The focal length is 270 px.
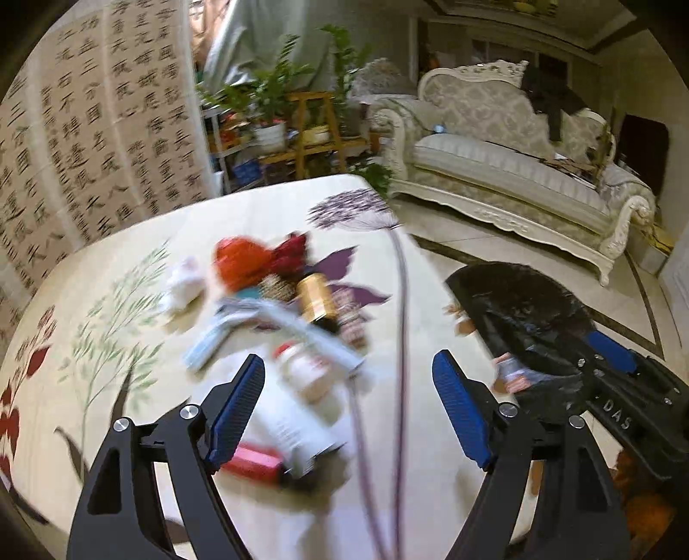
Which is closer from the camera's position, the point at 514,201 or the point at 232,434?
the point at 232,434

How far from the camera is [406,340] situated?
0.642 feet

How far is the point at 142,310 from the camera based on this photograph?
228 millimetres

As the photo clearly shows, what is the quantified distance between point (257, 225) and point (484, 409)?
334mm

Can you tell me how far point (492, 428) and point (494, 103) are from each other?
2.174 meters

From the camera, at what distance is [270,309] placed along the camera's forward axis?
0.654ft

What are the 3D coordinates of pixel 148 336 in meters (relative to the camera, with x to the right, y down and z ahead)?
(-0.196, 0.047, 0.203)

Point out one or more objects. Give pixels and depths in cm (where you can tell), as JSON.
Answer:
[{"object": "calligraphy screen", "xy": [86, 142]}, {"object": "brown bottle", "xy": [317, 297], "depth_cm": 20.6}, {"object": "white bottle", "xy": [297, 388], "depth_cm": 15.7}]

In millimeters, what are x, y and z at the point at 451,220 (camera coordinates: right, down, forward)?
(657, -432, 1537)

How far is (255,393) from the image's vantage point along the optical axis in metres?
0.101

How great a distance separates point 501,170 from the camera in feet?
3.737

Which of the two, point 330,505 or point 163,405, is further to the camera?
point 163,405

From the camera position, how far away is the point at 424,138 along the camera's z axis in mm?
1360

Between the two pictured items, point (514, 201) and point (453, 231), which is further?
point (453, 231)

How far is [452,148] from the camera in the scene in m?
1.263

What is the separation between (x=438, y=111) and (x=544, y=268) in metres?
1.378

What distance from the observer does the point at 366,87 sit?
2.391 metres

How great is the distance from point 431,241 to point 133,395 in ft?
4.691
